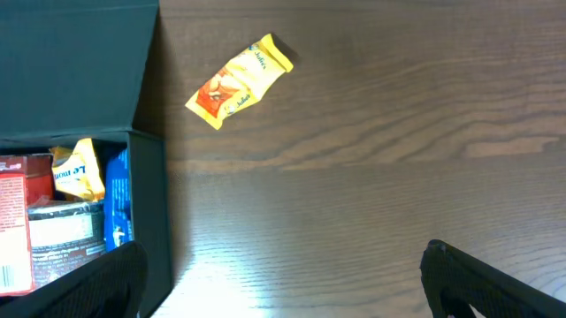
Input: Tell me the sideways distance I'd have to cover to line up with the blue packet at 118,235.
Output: Should be 0.17 m to the left.
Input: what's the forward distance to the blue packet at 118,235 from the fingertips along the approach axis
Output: About 0.16 m.
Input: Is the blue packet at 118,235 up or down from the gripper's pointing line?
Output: In the end effector's frame, pointing straight at the blue packet at 118,235 requires the gripper to move down.
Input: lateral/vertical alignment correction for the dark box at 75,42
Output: About 0.23 m to the left and 0.06 m up.
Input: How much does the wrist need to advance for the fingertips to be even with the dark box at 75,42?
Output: Around 0.27 m to go.
